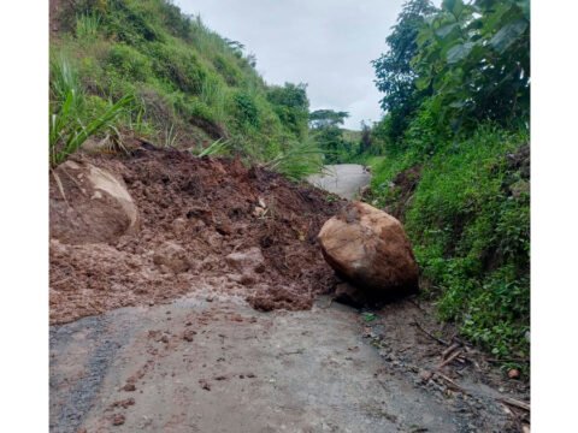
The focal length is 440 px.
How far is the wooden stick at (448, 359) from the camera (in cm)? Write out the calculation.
Endpoints: (436, 370), (462, 348)
Physical size: about 19.3 cm
Size in the image = sqrt((462 - 436)^2 + (370 - 348)^2) = 34 px
Depth = focal length * physical size / size in the image = 440 * 19.3 / 34 = 249.8 cm
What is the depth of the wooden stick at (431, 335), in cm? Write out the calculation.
Endpoints: (413, 322), (446, 345)
Physical size: about 26.5 cm
Size in the image = sqrt((446 - 413)^2 + (345 - 322)^2) = 40 px
Depth = focal length * physical size / size in the image = 440 * 26.5 / 40 = 291.5 cm
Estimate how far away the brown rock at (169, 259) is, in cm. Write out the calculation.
Endpoints: (155, 249), (191, 266)
Physical size: about 32.2 cm
Size in the image = sqrt((191 - 155)^2 + (266 - 249)^2) = 40 px
Depth = focal length * physical size / size in the image = 440 * 32.2 / 40 = 354.2 cm
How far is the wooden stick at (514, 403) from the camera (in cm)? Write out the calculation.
Endpoints: (499, 398), (530, 408)
Physical size: about 15.0 cm
Size in the image = sqrt((530 - 499)^2 + (408 - 398)^2) = 33 px
Depth = focal length * physical size / size in the image = 440 * 15.0 / 33 = 200.0 cm
